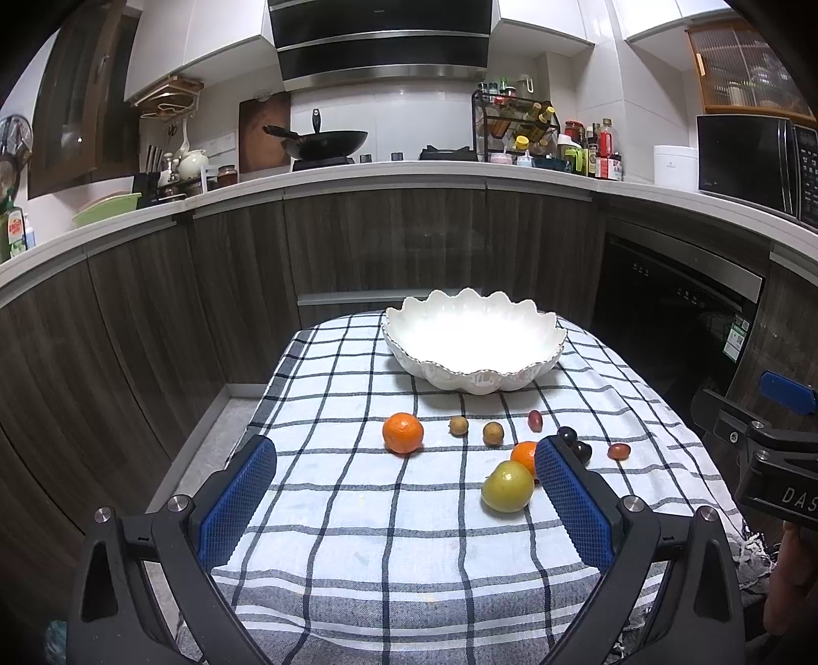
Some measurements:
<question>Starting from the checked cloth at (x=357, y=511), which way in the image do you go to reach the scalloped white bowl at (x=472, y=348): up or down?
(A) down
(B) up</question>
<answer>(B)</answer>
<question>Destination is the orange at (x=402, y=433). Moving the scalloped white bowl at (x=472, y=348) there: closer to the camera or farther from the camera?
(A) closer
(B) farther</question>
<answer>(A)</answer>
<question>Toward the green fruit at (x=506, y=485), does the scalloped white bowl at (x=472, y=348) need to move up or down in the image?
(A) down
(B) up</question>
<answer>(A)</answer>
<question>To place the checked cloth at (x=357, y=511) at the green fruit at (x=506, y=485), which direction across the image would it travel, left or right?
(A) left
(B) right</question>
<answer>(B)</answer>
<question>Relative to the camera, is the green fruit at (x=506, y=485) closer or farther than the scalloped white bowl at (x=472, y=348)?
(A) closer
(B) farther</question>
<answer>(A)</answer>
<question>The gripper's maximum opening is 0.11 m. Is the orange at (x=402, y=433) too wide to go between the fingers?
(A) Yes
(B) No</question>
<answer>(B)</answer>
<question>If someone dragged the checked cloth at (x=357, y=511) to the scalloped white bowl at (x=472, y=348), would that drag bring the object closer to the camera or farther from it?
(A) farther
(B) closer</question>
<answer>(A)</answer>
